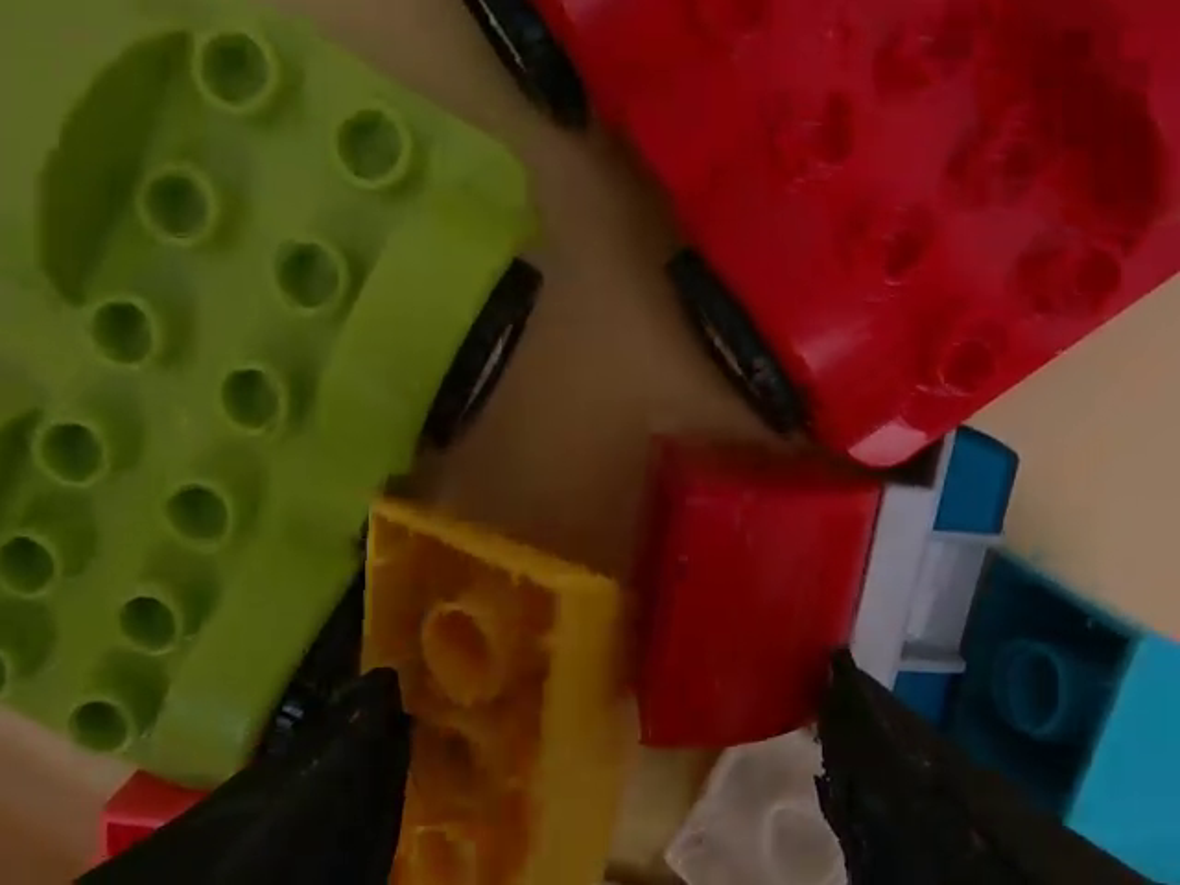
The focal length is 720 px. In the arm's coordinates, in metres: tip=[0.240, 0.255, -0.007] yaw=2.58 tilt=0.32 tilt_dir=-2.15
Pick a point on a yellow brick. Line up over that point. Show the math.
Yellow brick: pixel (465, 646)
Spot straight below the gripper: (609, 710)
Error right in the picture ~ -0.018 m
Error up in the picture ~ 0.011 m
Picture right, in the arm's axes = (cos(yaw), sin(yaw)) = (cos(2.58), sin(2.58)) = (-0.846, 0.533)
Picture up, in the arm's axes = (-sin(yaw), cos(yaw)) = (-0.533, -0.846)
Move = error right * picture right + error up * picture up = -0.018 * (-0.846, 0.533) + 0.011 * (-0.533, -0.846) = (0.009, -0.019) m
New position = tip + move = (0.240, 0.255) + (0.009, -0.019) = (0.249, 0.236) m
Distance to move = sqrt(0.009**2 + (-0.019)**2) = 0.021 m
Lined up before moving (within 0.02 m)? 0.021 >= 0.02, so no
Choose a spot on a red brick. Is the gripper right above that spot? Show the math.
Red brick: pixel (756, 590)
Spot straight below the gripper: (609, 710)
Error right in the picture ~ 0.018 m
Error up in the picture ~ 0.018 m
Picture right, in the arm's axes = (cos(yaw), sin(yaw)) = (cos(2.58), sin(2.58)) = (-0.846, 0.533)
Picture up, in the arm's axes = (-sin(yaw), cos(yaw)) = (-0.533, -0.846)
Move = error right * picture right + error up * picture up = 0.018 * (-0.846, 0.533) + 0.018 * (-0.533, -0.846) = (-0.025, -0.006) m
New position = tip + move = (0.240, 0.255) + (-0.025, -0.006) = (0.215, 0.249) m
Distance to move = sqrt((-0.025)**2 + (-0.006)**2) = 0.026 m
Lined up (within 0.02 m)? 0.026 >= 0.02, so no
